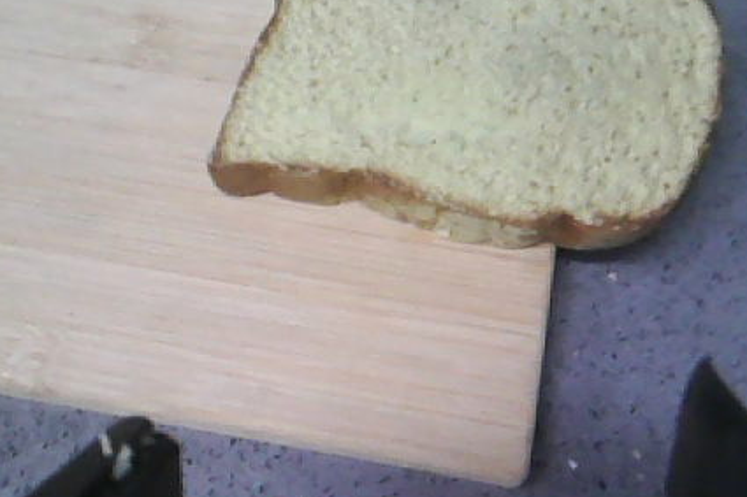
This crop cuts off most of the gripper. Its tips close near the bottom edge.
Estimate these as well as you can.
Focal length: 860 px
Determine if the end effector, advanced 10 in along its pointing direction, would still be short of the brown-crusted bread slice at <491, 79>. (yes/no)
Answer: No.
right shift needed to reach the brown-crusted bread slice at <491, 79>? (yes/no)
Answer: Yes.
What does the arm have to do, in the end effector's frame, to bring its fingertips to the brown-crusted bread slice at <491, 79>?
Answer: 0.9 in right; 0.9 in up; 6.4 in forward.
